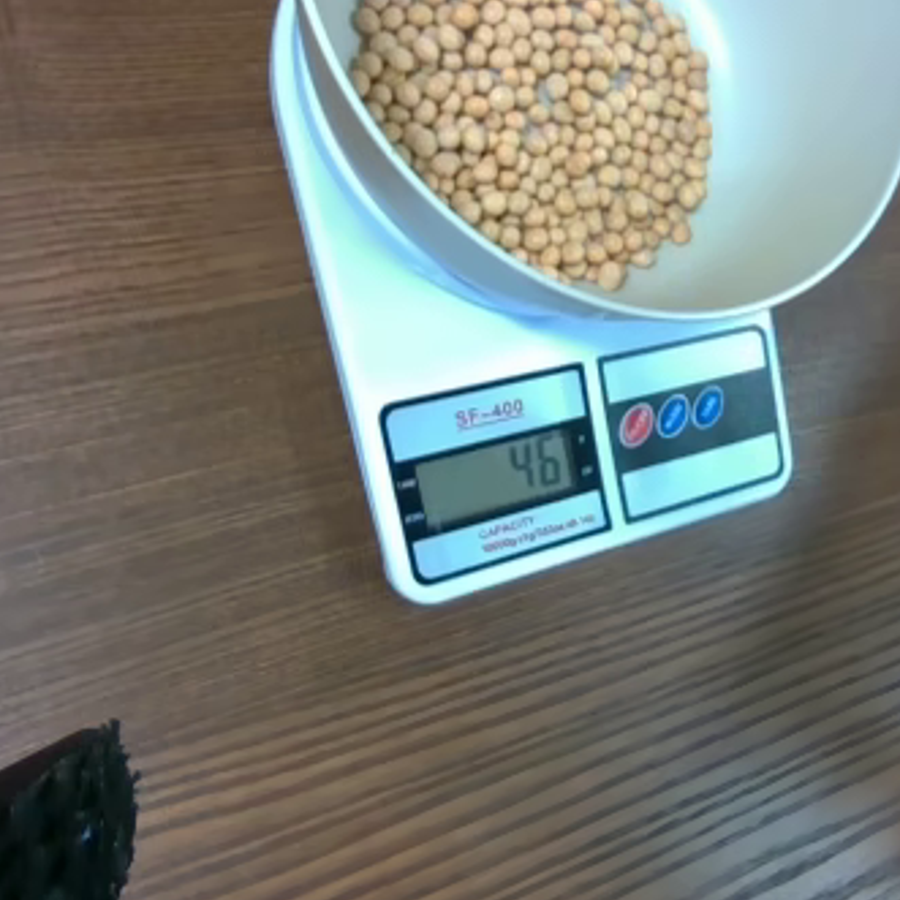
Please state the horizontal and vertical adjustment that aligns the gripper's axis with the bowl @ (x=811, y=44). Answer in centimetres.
The alignment correction needed for the bowl @ (x=811, y=44) in the gripper frame is 7.4 centimetres to the right and 7.1 centimetres up.
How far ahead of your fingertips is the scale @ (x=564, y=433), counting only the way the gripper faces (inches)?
That'd be 7.2 inches.
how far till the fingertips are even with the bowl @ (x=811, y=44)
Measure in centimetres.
About 21.9 centimetres along the axis.
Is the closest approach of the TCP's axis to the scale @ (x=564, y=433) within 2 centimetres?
No
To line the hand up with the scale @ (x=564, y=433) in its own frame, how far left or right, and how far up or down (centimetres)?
Go 0.1 centimetres to the right and 3.9 centimetres down.
